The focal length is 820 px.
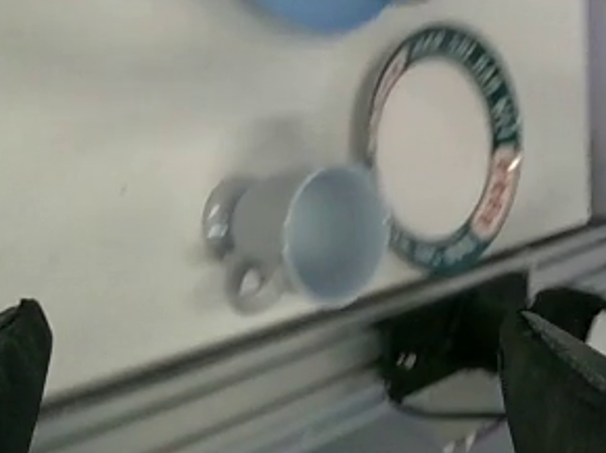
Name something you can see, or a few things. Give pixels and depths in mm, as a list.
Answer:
- pale cup (331,230): 521 mm

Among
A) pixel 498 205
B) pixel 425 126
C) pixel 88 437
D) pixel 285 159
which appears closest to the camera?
pixel 88 437

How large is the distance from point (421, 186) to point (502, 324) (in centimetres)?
13.6

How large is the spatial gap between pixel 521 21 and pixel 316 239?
0.356 m

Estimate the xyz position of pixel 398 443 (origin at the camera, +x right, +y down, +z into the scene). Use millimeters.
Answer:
(79, 179, 676)

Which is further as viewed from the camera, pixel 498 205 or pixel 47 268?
pixel 498 205

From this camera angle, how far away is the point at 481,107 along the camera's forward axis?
2.321 feet

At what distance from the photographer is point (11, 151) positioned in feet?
1.458

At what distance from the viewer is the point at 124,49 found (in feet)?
1.588

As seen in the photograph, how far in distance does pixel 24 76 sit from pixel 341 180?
19.0 centimetres

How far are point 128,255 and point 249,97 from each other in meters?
0.136

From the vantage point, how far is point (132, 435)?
50.7 centimetres

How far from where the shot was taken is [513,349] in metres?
0.142

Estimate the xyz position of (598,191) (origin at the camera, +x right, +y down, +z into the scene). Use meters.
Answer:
(0.329, -0.040, 0.907)

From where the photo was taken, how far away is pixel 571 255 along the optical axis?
0.840 m

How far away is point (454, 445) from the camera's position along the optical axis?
0.725m

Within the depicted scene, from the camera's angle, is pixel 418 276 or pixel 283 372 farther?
pixel 418 276

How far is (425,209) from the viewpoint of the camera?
26.32 inches
